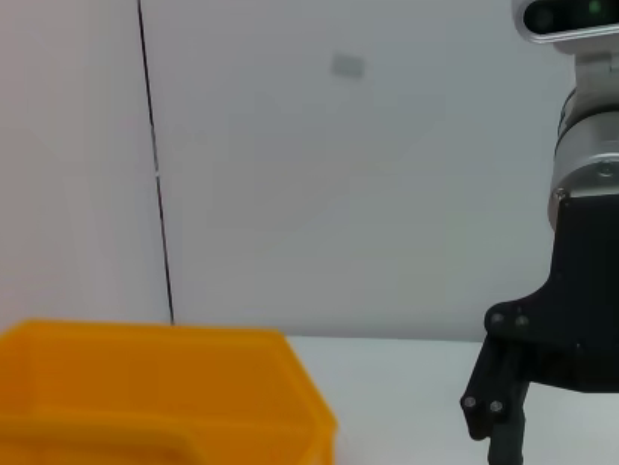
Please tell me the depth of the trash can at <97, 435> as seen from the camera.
approx. 46.3 cm
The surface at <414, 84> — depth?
approx. 84.0 cm
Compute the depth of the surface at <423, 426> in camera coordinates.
approx. 70.0 cm
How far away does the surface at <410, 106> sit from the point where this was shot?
approx. 84.5 cm
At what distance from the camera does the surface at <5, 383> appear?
approx. 59.6 cm
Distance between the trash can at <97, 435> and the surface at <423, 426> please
approx. 31.0 cm
